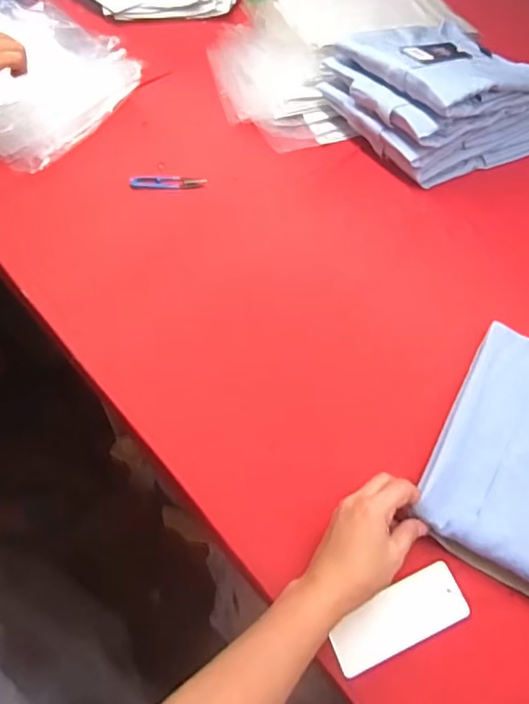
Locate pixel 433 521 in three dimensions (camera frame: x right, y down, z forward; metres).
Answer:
(0.150, 0.147, 0.527)

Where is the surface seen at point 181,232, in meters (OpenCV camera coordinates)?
(-0.112, -0.166, 0.787)

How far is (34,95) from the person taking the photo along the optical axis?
2.853 feet

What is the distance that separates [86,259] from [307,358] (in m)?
0.31

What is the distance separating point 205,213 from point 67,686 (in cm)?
82.9

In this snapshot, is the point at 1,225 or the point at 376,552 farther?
the point at 1,225

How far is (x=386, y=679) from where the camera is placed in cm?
50.8

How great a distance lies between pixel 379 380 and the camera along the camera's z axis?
74.6 cm

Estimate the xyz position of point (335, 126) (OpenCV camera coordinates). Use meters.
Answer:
(0.109, -0.345, 0.853)

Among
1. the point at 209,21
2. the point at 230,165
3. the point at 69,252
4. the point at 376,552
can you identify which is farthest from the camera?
the point at 209,21

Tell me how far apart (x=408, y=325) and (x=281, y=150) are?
0.33 m

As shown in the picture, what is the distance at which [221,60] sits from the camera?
94.7cm

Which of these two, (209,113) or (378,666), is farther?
(209,113)

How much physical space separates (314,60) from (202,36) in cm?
24.3

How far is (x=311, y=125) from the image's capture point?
0.86m

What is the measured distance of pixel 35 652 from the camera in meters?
1.06

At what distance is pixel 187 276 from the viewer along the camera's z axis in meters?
0.77

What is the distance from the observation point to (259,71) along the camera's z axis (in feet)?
2.90

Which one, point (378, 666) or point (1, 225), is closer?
point (378, 666)

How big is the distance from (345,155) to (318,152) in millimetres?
41

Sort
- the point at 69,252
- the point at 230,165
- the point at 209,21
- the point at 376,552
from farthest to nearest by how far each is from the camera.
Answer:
the point at 209,21
the point at 230,165
the point at 69,252
the point at 376,552

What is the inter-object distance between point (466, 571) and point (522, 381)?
0.19 m

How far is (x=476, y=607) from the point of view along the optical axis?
518 millimetres
